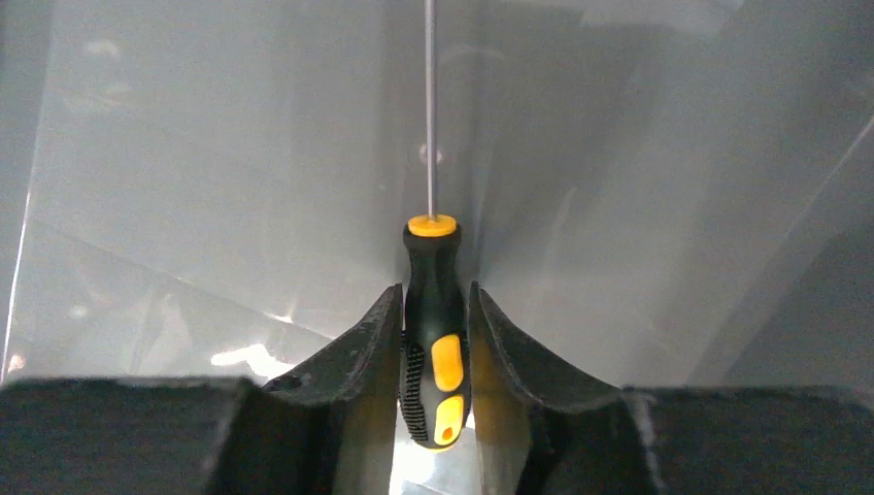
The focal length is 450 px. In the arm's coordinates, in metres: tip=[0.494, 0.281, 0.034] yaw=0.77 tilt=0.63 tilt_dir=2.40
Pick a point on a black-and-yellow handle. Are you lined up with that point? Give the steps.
Black-and-yellow handle: pixel (435, 330)
Going straight down, the gripper lands at: (436, 298)
Gap right in the image ≈ 0.001 m
Gap up in the image ≈ -0.004 m
Image right, in the arm's axes = (cos(yaw), sin(yaw)) = (cos(0.77), sin(0.77)) = (0.718, 0.696)
Image up, in the arm's axes = (-sin(yaw), cos(yaw)) = (-0.696, 0.718)
Move = gap right * image right + gap up * image up = 0.001 * (0.718, 0.696) + (-0.004) * (-0.696, 0.718) = (0.004, -0.002) m
Goal = tip + move = (0.494, 0.281) + (0.004, -0.002) = (0.498, 0.279) m
Distance to move = sqrt(0.004^2 + (-0.002)^2) = 0.004 m
Lined up (within 0.02 m)? 0.004 < 0.02, so yes
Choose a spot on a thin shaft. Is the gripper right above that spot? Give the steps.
Thin shaft: pixel (430, 103)
Going straight down, the gripper lands at: (436, 298)
Gap right in the image ≈ -0.002 m
Gap up in the image ≈ 0.063 m
Image right, in the arm's axes = (cos(yaw), sin(yaw)) = (cos(0.77), sin(0.77)) = (0.718, 0.696)
Image up, in the arm's axes = (-sin(yaw), cos(yaw)) = (-0.696, 0.718)
Move = gap right * image right + gap up * image up = -0.002 * (0.718, 0.696) + 0.063 * (-0.696, 0.718) = (-0.045, 0.044) m
Goal = tip + move = (0.494, 0.281) + (-0.045, 0.044) = (0.449, 0.325) m
Distance to move = sqrt((-0.045)^2 + 0.044^2) = 0.063 m
Lined up (within 0.02 m)? 0.063 >= 0.02, so no
